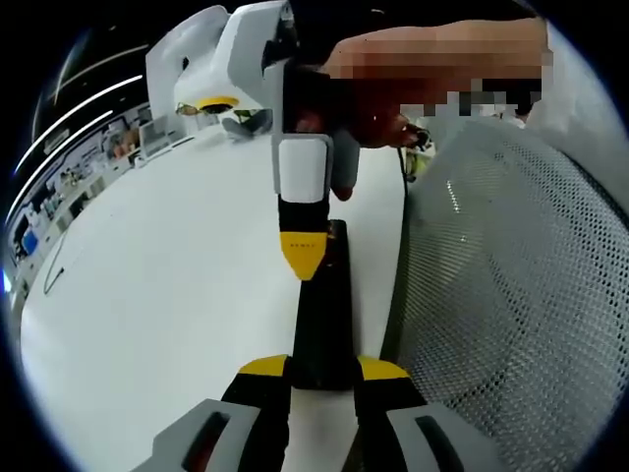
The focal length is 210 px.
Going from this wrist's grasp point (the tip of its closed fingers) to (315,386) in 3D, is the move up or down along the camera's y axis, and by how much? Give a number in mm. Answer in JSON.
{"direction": "down", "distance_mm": 26}

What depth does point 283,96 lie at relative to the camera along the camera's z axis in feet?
0.207

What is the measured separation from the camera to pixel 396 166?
0.345 meters

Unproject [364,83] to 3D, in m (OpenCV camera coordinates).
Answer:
(0.018, -0.078, 0.071)

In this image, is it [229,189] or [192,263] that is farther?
[229,189]

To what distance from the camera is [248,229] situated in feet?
0.723

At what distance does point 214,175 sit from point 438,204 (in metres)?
0.379

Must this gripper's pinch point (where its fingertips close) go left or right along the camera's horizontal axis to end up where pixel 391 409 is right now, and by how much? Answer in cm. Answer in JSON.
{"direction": "right", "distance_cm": 2.7}

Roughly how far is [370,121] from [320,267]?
0.355 ft

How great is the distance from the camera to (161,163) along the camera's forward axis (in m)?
0.491

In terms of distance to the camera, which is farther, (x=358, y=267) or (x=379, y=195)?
(x=379, y=195)

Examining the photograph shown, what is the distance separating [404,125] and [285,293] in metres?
0.145

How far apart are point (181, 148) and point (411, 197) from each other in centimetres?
82.5

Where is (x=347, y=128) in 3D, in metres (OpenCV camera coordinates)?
(0.010, -0.059, 0.086)

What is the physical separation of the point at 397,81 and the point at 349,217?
16.7 cm

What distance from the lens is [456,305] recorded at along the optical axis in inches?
4.93

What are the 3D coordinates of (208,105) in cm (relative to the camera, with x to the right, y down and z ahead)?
(-6.7, -8.4, 8.2)

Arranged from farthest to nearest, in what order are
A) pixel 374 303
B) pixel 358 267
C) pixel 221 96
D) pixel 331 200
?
pixel 331 200 → pixel 358 267 → pixel 374 303 → pixel 221 96

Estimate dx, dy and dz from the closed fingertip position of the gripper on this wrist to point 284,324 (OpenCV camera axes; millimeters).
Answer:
(-27, 1, 18)

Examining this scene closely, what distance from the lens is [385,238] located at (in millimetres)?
206

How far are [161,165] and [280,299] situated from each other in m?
0.675

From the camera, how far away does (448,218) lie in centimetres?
17.5

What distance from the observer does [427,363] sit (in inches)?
4.47

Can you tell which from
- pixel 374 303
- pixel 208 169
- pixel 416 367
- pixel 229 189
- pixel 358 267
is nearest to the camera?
pixel 416 367

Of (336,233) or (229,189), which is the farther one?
(229,189)

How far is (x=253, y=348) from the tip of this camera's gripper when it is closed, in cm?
5.1

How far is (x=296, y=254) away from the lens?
121mm
